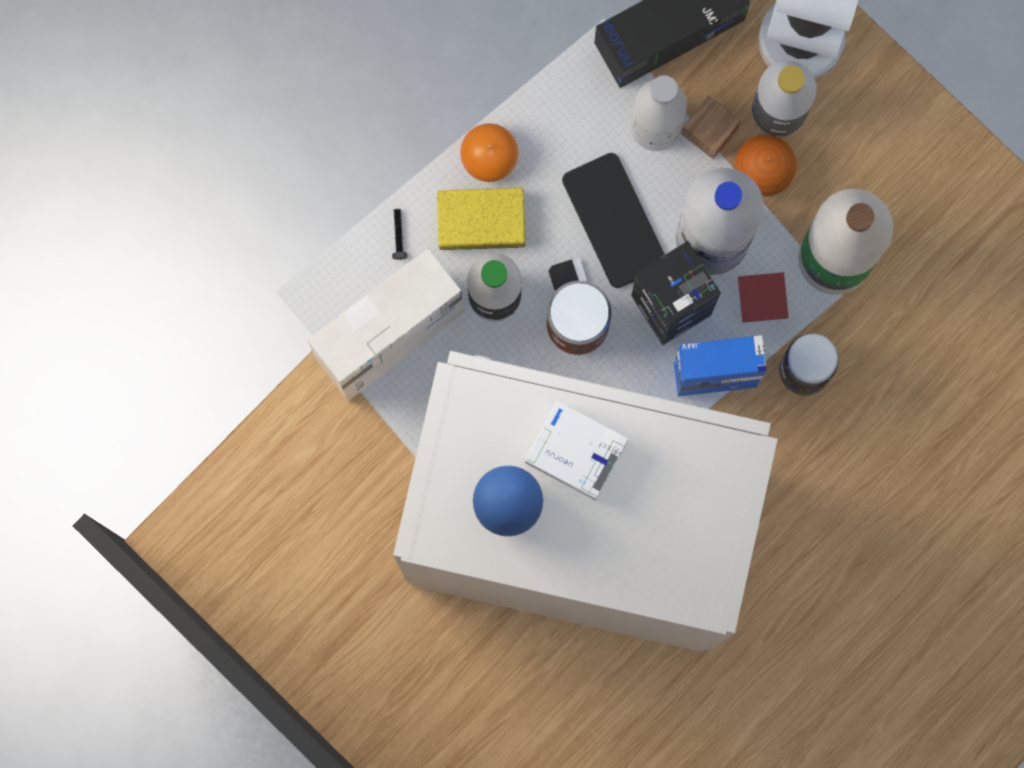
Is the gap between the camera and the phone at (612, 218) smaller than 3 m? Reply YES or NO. NO
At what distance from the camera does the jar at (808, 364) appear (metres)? The range from the camera to the jar at (808, 364) is 4.09 m.
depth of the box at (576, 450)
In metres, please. Seen from the camera, the box at (576, 450) lies at a depth of 3.70 m.
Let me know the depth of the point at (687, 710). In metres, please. From where the picture was taken, the point at (687, 710) is about 4.17 m away.
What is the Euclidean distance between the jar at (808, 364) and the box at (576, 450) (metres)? The straight-line distance between the jar at (808, 364) and the box at (576, 450) is 0.49 m.
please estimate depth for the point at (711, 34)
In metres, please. The scene depth at the point at (711, 34) is 4.23 m.
